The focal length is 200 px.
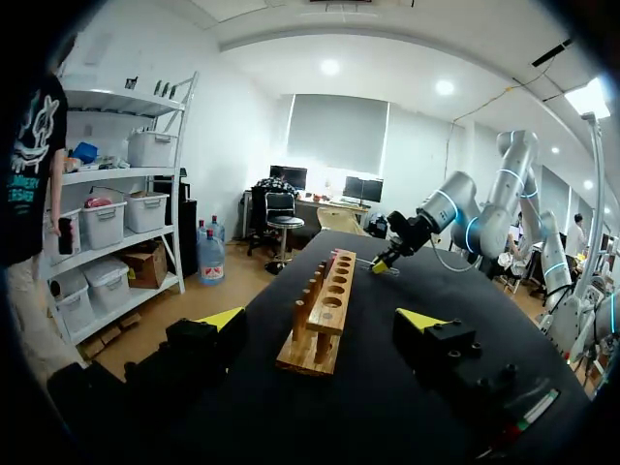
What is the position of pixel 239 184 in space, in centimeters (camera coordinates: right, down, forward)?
(-113.0, -73.8, 267.0)

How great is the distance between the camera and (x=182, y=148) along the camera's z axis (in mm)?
1561

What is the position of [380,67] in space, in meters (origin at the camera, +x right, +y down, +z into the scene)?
(0.693, -1.939, 1.659)

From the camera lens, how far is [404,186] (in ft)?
9.059

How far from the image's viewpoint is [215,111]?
1.782 meters

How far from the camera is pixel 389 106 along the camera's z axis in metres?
2.512

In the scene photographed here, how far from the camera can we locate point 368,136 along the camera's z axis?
106.39 inches

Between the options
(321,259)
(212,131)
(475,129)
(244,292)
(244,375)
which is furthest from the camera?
(475,129)

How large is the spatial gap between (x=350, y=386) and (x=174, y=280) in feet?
5.406

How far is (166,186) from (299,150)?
2.140 metres

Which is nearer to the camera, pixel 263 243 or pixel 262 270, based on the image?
pixel 262 270

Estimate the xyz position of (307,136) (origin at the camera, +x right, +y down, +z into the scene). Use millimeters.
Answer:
(-188, -1568, 2910)

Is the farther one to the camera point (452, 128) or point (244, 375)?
point (452, 128)

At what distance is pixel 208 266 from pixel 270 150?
228.8cm

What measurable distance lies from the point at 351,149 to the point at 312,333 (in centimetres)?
296.4

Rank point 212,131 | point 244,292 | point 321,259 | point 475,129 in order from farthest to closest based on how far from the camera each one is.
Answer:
1. point 475,129
2. point 212,131
3. point 244,292
4. point 321,259

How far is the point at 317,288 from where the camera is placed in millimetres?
295

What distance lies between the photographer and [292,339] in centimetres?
23.6

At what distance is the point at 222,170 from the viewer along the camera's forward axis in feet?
7.384

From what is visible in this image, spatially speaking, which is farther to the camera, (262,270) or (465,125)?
(465,125)

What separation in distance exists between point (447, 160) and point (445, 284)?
285.2cm

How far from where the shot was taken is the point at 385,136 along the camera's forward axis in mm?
2653

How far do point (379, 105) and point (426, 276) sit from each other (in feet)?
9.701
